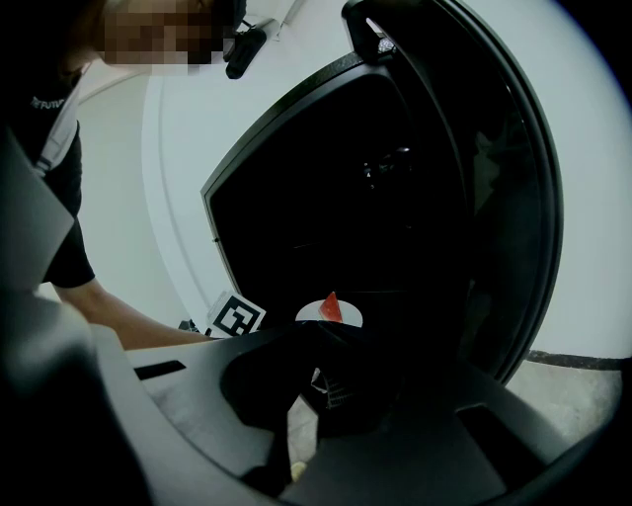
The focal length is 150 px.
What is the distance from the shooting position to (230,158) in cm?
17.6

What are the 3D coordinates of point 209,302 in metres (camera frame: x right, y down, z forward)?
(-0.472, 0.232, 0.557)

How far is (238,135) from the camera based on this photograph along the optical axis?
588 mm

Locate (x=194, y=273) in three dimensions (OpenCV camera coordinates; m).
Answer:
(-0.524, 0.097, 0.528)

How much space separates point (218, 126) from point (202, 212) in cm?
46.2

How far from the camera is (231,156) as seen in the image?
0.173m

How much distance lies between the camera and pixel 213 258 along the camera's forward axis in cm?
57.2

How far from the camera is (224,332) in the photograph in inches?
7.06

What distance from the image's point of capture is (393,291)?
14.37 inches

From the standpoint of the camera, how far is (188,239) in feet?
1.693

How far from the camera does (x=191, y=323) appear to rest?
1.877ft

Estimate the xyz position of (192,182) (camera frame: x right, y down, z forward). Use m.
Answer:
(-0.550, -0.301, 0.510)

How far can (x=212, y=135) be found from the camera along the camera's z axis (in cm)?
52.9
